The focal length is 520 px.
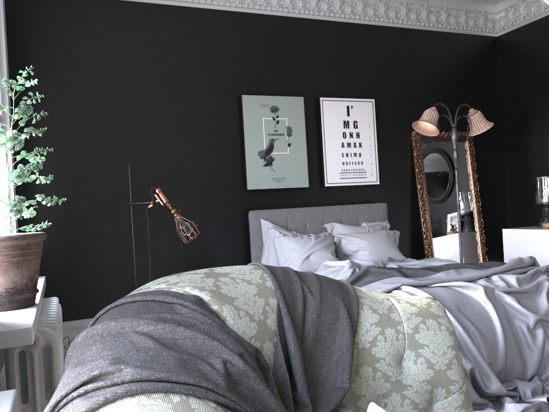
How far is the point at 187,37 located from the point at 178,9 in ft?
1.00

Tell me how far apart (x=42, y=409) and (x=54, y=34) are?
389 cm

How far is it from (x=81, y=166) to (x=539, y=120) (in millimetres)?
5590

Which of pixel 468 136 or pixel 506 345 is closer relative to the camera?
pixel 506 345

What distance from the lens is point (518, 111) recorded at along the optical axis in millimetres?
7002

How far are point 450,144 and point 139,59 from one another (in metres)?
4.06

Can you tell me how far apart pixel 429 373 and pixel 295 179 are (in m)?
4.40

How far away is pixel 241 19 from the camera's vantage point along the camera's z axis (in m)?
5.85

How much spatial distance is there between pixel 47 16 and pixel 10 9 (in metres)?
0.32

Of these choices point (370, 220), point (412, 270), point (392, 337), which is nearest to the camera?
point (392, 337)

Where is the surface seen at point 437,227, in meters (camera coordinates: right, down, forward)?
(2.08, 0.27, 6.64)

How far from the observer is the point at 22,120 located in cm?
245

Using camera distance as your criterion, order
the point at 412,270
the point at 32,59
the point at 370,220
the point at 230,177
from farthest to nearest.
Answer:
the point at 370,220
the point at 230,177
the point at 32,59
the point at 412,270

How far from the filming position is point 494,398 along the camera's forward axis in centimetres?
330

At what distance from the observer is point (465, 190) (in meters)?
6.88

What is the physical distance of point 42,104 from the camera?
504cm

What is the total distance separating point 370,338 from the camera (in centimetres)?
164

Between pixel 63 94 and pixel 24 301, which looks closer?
pixel 24 301

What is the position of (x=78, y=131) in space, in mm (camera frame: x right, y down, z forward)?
(-1934, -737, 5163)

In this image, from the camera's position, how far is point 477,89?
7.12 metres

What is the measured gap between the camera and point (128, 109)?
5.35 m

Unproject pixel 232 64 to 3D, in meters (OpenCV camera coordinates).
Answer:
(-0.47, -1.57, 5.79)
